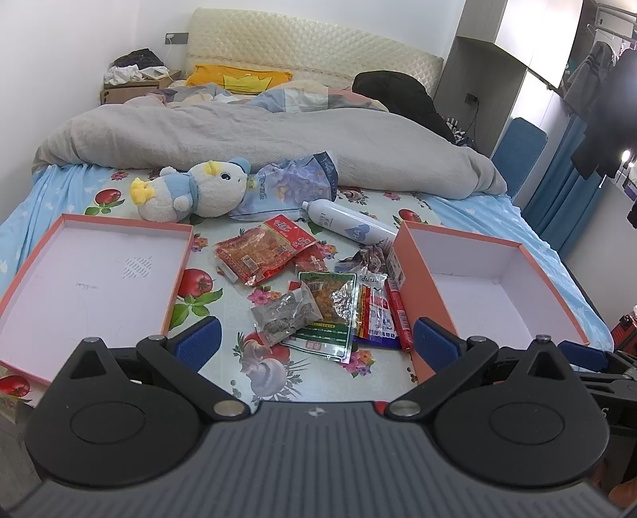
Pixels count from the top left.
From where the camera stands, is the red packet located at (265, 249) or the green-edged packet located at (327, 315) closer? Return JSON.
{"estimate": "green-edged packet"}
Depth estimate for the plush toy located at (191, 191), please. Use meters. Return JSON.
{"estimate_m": 0.53}
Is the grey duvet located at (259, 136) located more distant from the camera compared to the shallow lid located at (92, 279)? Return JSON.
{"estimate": true}
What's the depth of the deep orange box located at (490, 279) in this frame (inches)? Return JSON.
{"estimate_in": 26}
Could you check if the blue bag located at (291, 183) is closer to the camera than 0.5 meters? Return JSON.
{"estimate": false}
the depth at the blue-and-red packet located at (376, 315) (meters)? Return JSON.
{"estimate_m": 0.47}
